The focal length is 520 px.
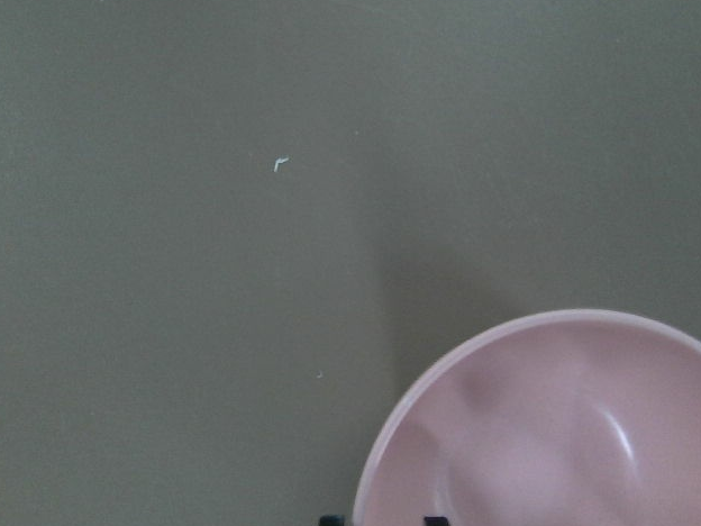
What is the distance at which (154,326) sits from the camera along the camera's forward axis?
7.79 inches

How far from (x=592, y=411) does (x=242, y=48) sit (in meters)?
0.193

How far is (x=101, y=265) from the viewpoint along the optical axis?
0.651ft

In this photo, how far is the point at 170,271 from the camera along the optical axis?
0.199 metres

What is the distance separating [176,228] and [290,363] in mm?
68

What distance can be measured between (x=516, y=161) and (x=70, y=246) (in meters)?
0.176

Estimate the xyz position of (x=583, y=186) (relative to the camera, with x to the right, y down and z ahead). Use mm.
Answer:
(92, -31, 208)

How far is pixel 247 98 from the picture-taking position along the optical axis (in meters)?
0.205

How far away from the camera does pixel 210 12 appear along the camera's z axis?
0.676ft

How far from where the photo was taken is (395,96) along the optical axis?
0.207 meters

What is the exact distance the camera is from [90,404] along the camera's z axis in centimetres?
19.5

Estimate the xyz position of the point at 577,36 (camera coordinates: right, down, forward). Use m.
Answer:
(0.092, -0.092, 0.212)

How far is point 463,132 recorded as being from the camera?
207mm

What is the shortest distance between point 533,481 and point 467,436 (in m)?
0.030

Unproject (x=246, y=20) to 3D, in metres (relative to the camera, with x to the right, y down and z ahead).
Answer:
(-0.041, -0.096, 0.207)

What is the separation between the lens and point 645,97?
0.693ft

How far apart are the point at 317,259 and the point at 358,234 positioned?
1.9cm

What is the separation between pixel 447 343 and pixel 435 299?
18 millimetres
